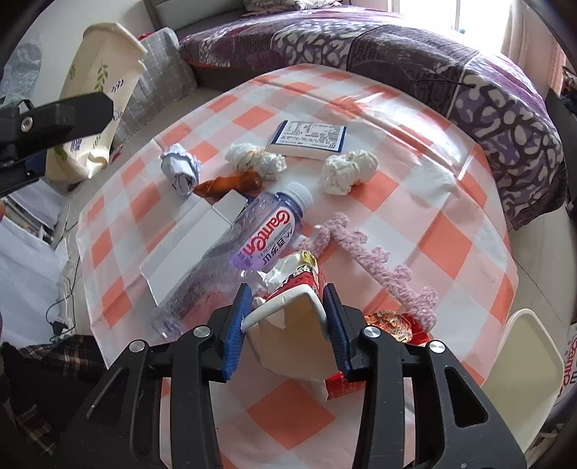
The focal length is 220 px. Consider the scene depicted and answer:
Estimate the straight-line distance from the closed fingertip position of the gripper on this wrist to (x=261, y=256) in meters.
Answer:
0.05

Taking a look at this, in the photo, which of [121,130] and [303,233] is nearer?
[303,233]

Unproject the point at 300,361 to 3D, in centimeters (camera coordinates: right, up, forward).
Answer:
(0.6, -6.6, 10.3)

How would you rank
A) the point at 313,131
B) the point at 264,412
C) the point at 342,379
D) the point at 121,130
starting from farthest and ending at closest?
the point at 121,130 → the point at 313,131 → the point at 264,412 → the point at 342,379

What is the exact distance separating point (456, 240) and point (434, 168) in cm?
9.9

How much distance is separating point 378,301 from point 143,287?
0.26m

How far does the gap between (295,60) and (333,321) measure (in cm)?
68.6

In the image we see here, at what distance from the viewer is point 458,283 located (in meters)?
0.17

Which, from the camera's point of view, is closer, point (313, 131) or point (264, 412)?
point (264, 412)

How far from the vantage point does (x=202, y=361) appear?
0.07 metres

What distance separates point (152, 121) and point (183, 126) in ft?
3.37

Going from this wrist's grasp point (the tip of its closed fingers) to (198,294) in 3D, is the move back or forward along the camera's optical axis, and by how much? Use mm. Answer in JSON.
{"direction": "forward", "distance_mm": 41}

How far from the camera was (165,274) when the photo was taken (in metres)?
0.20

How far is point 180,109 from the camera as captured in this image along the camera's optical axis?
1027mm

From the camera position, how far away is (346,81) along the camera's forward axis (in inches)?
14.30

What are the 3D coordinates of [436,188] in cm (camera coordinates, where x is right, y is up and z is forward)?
(17.5, 5.7, 21.8)

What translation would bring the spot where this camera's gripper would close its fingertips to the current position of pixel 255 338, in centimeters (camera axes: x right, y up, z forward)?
(-1.8, -1.5, -2.7)

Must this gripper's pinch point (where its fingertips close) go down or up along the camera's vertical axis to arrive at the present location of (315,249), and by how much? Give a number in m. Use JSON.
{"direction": "up", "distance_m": 0.024}

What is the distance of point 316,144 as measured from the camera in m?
0.26

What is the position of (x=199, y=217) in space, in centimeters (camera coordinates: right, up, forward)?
(-9.1, 1.9, 21.4)

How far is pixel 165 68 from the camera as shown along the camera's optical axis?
87.6 centimetres

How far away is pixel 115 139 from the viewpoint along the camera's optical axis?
942mm

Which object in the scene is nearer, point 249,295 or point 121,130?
point 249,295

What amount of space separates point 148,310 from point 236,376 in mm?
129

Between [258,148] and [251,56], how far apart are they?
2.088 feet

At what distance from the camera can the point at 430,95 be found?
1.028ft

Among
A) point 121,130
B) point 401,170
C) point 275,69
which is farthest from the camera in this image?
point 121,130
